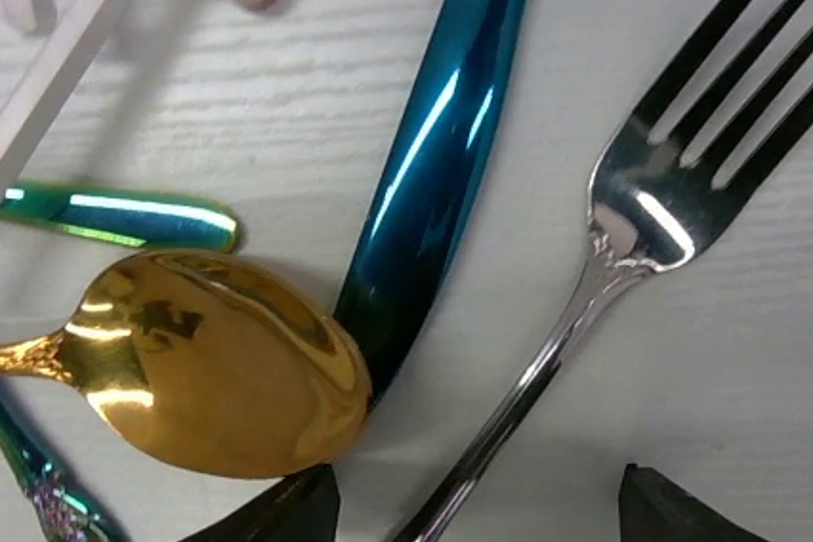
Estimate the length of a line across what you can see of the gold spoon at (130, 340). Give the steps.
Actual size ≈ 3.0 cm
Edge pixels: (106, 422), (158, 250)
Size in the image = √((158 − 106)² + (422 − 250)²) = 180 px
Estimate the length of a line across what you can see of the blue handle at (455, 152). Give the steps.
Actual size ≈ 1.7 cm
Edge pixels: (397, 129), (487, 166)
Size in the image = √((487 − 397)² + (166 − 129)²) = 97 px
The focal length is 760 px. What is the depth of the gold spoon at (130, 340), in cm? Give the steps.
Distance from the camera = focal length × actual size / size in the image = 760 × 3.0 / 180 = 12.7 cm
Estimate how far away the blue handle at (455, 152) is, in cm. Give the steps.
Distance from the camera = focal length × actual size / size in the image = 760 × 1.7 / 97 = 13.3 cm
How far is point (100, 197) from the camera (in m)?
0.140
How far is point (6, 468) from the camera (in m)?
0.155
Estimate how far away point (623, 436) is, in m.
0.148
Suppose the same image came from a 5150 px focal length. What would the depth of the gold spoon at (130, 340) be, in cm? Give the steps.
Distance from the camera = focal length × actual size / size in the image = 5150 × 3.0 / 180 = 85.8 cm
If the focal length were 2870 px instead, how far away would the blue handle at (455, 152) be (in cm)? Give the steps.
Distance from the camera = focal length × actual size / size in the image = 2870 × 1.7 / 97 = 50.3 cm
